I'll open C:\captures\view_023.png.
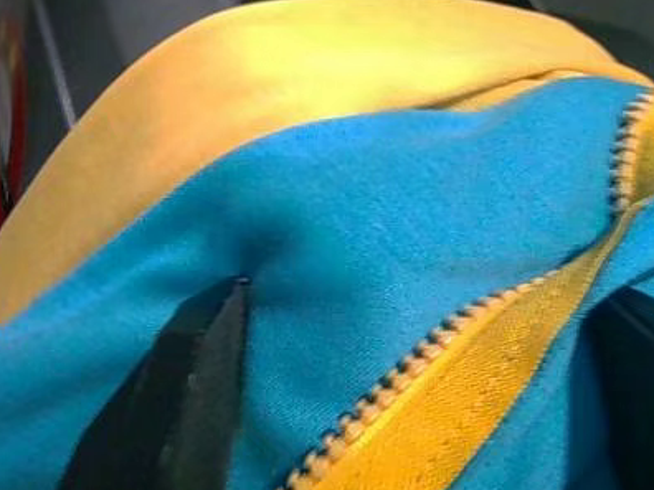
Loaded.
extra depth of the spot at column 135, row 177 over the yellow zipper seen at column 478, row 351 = 4 cm
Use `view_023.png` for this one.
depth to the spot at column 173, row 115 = 13 cm
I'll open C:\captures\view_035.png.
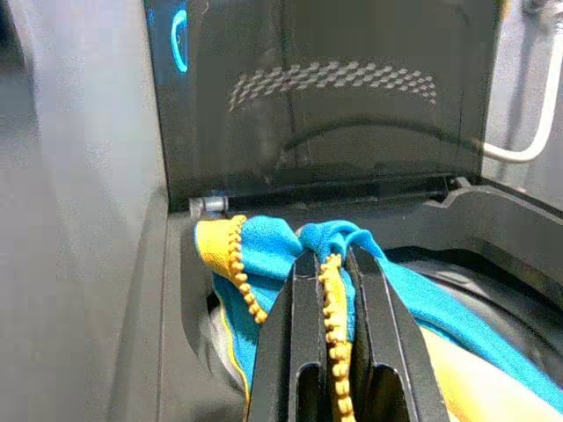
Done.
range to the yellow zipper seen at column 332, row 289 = 8 cm
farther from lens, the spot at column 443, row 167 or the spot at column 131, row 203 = The spot at column 131, row 203
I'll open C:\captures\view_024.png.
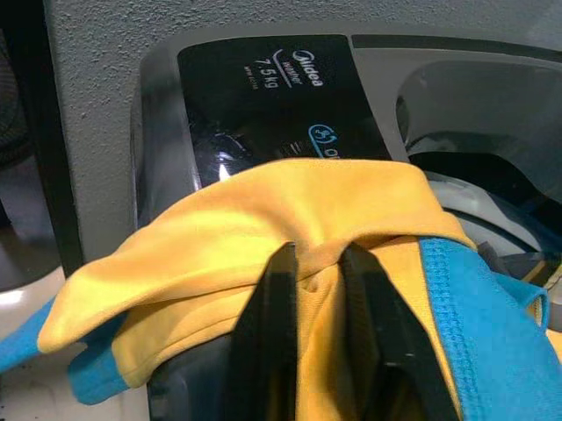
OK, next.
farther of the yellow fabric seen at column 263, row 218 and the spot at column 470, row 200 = The spot at column 470, row 200
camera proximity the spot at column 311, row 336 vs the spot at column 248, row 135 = The spot at column 311, row 336
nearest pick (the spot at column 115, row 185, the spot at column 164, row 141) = The spot at column 164, row 141
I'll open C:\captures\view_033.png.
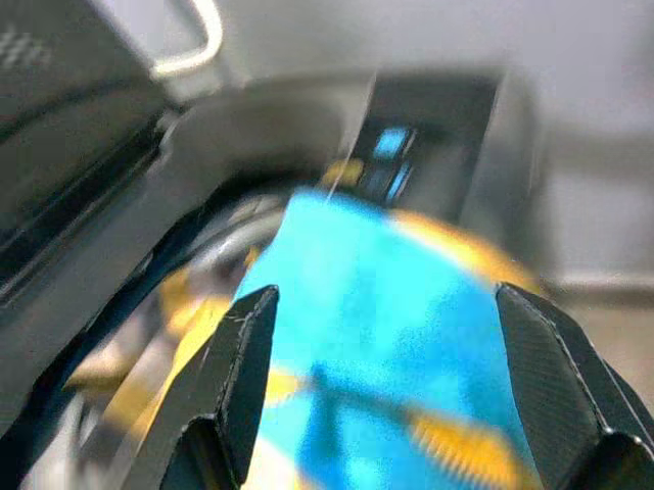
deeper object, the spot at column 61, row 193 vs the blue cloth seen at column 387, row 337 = The spot at column 61, row 193
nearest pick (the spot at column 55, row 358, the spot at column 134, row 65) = The spot at column 55, row 358
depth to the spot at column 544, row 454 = 8 cm
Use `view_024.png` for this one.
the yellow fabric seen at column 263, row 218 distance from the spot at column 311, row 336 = 4 cm
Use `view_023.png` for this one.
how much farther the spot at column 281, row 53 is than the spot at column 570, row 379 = 3 cm
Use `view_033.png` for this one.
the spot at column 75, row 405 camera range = 40 cm
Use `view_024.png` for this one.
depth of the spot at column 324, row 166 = 12 cm
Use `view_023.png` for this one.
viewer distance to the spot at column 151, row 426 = 8 cm
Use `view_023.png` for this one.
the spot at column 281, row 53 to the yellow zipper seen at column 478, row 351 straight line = 7 cm
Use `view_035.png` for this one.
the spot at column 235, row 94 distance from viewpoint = 41 cm
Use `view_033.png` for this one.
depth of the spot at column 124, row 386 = 36 cm
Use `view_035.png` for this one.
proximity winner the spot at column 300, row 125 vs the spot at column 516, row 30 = The spot at column 300, row 125
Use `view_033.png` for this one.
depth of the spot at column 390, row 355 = 15 cm
